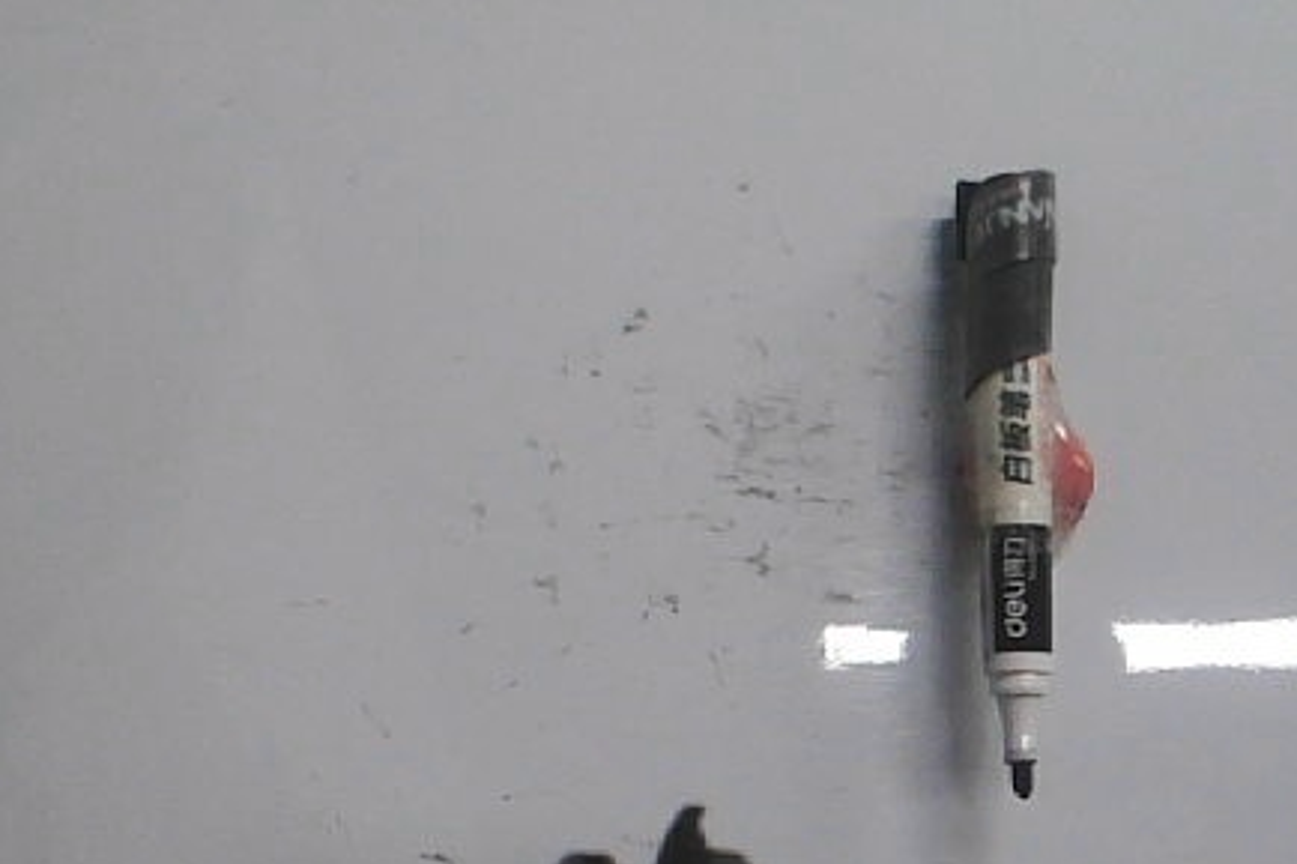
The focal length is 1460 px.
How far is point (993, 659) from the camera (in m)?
0.32
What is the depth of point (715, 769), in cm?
35.4
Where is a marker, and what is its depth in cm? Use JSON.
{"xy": [1005, 213], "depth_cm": 32.5}
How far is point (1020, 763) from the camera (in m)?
0.32
